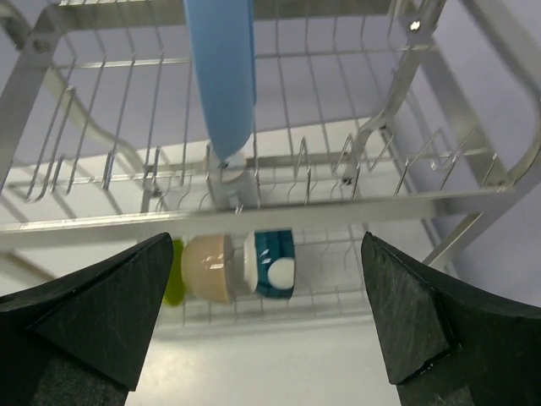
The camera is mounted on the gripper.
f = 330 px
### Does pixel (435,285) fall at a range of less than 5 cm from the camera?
no

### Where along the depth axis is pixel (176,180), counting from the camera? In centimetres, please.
around 64 cm

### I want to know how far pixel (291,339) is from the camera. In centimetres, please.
around 51 cm

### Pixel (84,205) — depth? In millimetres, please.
around 638 mm

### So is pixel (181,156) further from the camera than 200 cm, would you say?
no

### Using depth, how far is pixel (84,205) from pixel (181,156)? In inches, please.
around 8 in

